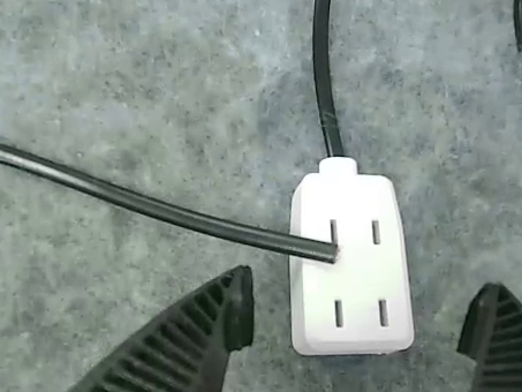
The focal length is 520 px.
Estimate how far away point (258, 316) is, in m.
0.150
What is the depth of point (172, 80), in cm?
16.1
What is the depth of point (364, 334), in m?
0.134
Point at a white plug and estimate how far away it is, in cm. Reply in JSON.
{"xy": [352, 309], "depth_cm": 13.6}
